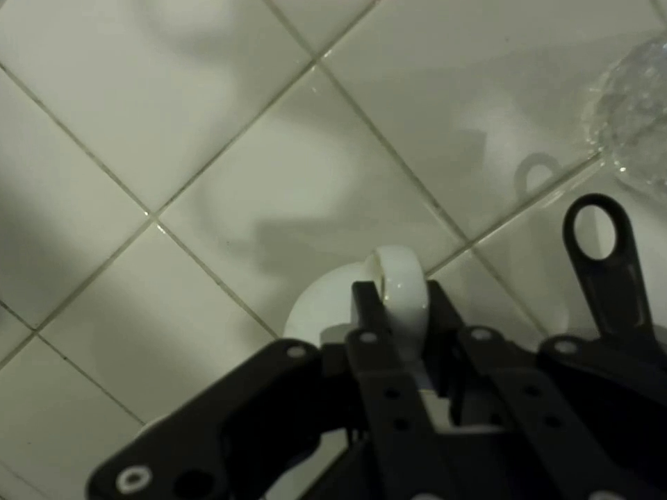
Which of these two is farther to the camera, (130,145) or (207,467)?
(130,145)

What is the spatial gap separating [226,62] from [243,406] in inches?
6.83

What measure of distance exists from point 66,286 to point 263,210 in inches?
4.96

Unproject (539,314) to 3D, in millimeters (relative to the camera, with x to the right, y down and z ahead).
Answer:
(103, 33, 263)

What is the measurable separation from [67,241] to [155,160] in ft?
0.24

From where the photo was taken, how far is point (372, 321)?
5.48 inches

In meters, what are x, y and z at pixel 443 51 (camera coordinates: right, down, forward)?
(0.046, -0.083, 0.218)

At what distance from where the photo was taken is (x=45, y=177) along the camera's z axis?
0.837 ft

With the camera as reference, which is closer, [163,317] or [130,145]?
[130,145]

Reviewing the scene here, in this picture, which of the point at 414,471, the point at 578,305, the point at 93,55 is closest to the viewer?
the point at 414,471

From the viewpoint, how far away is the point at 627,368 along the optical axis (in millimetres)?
115

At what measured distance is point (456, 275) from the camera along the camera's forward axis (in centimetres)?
25.8

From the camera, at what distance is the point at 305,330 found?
19.9 cm

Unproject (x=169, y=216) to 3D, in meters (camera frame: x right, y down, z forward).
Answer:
(-0.085, -0.017, 0.258)

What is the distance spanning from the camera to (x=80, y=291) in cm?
28.1

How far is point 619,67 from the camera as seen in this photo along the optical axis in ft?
0.70

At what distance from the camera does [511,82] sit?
22.0 centimetres

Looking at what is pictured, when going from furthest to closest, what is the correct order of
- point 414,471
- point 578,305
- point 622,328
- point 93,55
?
point 578,305, point 93,55, point 622,328, point 414,471

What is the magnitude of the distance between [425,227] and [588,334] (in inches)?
3.98

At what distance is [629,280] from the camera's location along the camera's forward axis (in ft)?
0.67

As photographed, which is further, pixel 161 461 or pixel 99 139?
pixel 99 139

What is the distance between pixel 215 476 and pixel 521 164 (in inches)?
7.77

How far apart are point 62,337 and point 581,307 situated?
0.942ft
